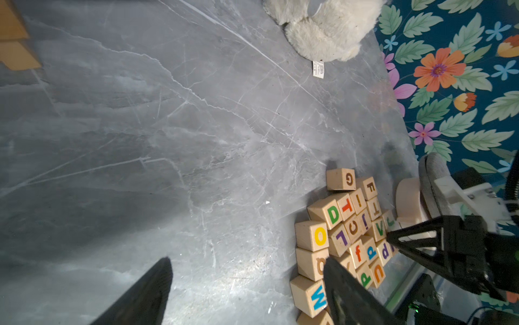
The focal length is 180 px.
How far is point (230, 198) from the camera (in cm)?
21.2
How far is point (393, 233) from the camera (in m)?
0.276
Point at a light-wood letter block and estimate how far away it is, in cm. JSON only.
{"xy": [310, 230], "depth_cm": 22.2}
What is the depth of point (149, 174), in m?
0.178
